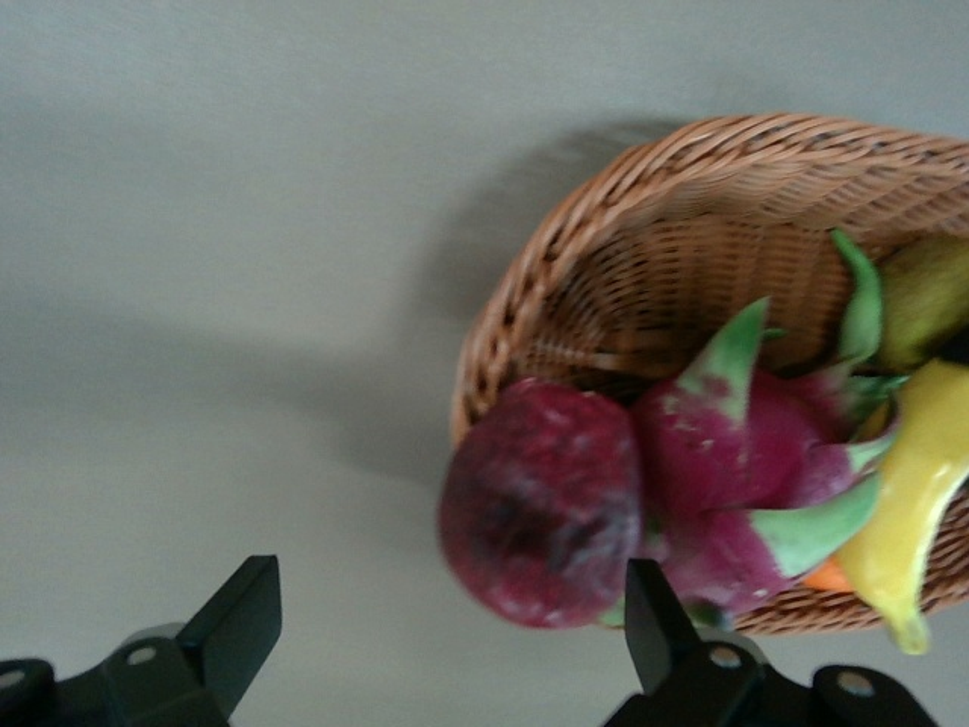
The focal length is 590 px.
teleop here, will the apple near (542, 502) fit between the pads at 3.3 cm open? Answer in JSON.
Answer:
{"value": false}
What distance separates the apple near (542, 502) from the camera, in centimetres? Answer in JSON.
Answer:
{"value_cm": 17.7}
